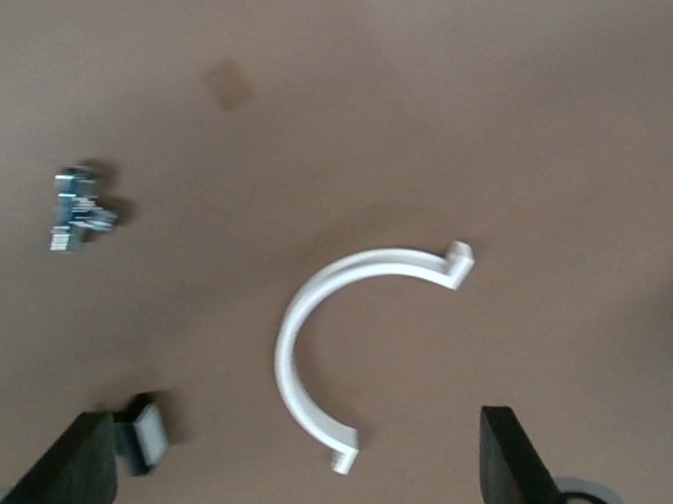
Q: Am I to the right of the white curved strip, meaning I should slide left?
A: No
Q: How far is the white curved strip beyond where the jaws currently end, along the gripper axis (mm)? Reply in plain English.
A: Depth-wise, along the approach, the white curved strip lies in front of the fingers by 256 mm.
